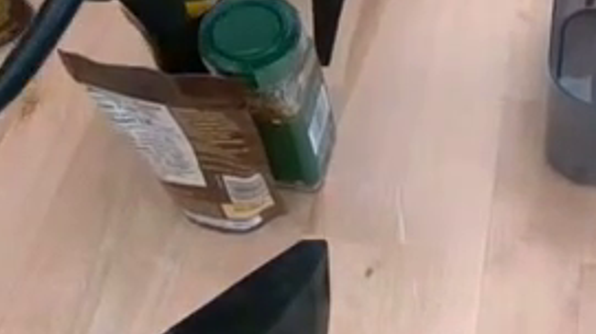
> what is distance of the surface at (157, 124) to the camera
30.7 cm
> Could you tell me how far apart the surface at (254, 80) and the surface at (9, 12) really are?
22.9 cm
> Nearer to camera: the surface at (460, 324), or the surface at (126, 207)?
the surface at (460, 324)
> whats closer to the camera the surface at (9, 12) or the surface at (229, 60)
the surface at (229, 60)
